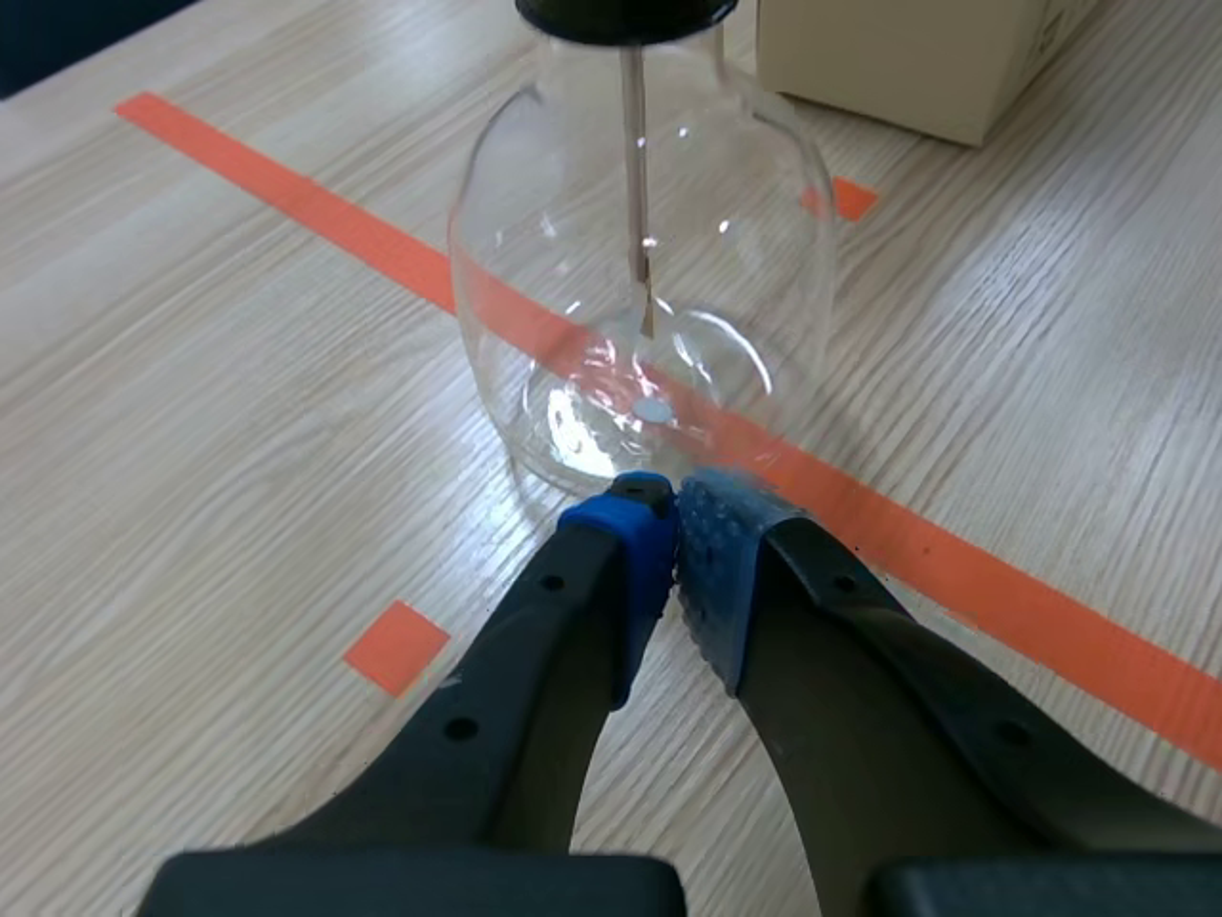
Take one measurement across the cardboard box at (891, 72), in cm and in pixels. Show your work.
True span ≈ 10.3 cm
Edge pixels: (758, 72), (1035, 72)
Span in the image = 1035 - 758 = 277 px
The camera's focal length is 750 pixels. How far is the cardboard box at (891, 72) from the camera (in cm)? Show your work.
Depth = focal length · true span / span in the image = 750 · 10.3 / 277 = 27.9 cm
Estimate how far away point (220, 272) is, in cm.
27.5
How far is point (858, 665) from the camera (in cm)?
8.9
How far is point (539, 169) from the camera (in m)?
0.148
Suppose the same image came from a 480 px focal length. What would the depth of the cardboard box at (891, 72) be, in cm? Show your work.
Depth = focal length · true span / span in the image = 480 · 10.3 / 277 = 17.8 cm
